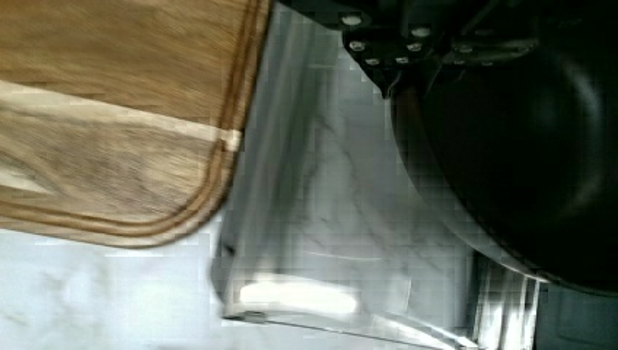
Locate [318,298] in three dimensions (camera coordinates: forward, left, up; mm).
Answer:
(306, -2, -87)

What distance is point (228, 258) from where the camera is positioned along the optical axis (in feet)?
0.87

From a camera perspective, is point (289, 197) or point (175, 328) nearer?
point (289, 197)

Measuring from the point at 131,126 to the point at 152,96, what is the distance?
23 millimetres

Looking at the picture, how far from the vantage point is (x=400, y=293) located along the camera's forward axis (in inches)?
12.42

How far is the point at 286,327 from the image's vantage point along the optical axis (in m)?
0.30

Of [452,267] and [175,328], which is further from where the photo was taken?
[452,267]

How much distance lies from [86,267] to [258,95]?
158 millimetres

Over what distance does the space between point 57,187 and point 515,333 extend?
0.30 meters

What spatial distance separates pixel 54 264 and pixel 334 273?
180mm

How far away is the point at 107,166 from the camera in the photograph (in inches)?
11.36

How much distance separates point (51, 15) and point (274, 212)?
199 millimetres

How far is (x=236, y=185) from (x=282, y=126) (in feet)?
0.17

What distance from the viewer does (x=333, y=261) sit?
31.1cm

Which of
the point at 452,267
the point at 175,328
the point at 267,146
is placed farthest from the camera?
the point at 452,267

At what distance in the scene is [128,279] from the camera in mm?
292

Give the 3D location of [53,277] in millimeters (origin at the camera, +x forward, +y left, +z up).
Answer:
(285, 166, -68)

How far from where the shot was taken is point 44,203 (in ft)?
0.92

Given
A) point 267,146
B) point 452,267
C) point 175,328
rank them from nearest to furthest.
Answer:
point 267,146
point 175,328
point 452,267

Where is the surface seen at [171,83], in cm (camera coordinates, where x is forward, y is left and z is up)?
(30.1, 9.7, 5.8)

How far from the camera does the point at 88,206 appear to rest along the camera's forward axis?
11.21 inches

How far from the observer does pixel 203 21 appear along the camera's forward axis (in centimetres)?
31.1

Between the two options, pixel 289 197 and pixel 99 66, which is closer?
pixel 289 197
